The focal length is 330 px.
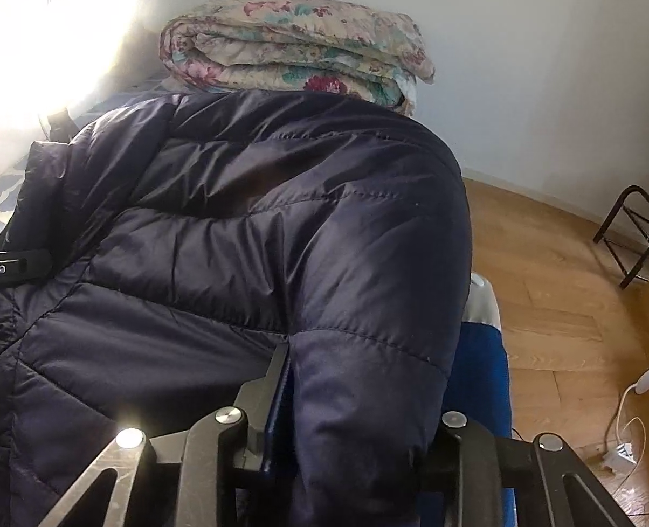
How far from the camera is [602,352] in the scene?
2.593 feet

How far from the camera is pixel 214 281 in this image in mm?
147

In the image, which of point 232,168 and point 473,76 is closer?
point 232,168

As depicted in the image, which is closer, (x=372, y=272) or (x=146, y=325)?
(x=372, y=272)

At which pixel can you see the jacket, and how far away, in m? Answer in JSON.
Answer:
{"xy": [254, 244], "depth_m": 0.156}

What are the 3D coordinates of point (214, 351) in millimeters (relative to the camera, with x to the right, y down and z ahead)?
(-47, 37, 134)

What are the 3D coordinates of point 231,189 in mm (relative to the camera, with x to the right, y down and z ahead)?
(-51, -41, 176)

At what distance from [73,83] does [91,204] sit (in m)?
0.873

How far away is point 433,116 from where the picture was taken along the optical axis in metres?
1.244

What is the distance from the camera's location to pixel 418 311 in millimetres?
99

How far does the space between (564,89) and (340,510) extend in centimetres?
160.3

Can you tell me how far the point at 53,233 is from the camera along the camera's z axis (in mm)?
160

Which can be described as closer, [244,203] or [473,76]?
[244,203]

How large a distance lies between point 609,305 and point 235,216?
1.421 metres

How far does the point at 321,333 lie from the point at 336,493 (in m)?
0.048

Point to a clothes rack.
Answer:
(647, 251)

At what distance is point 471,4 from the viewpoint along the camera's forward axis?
86.7 centimetres

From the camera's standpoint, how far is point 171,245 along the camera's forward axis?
159 millimetres

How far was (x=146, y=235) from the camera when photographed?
0.164 metres
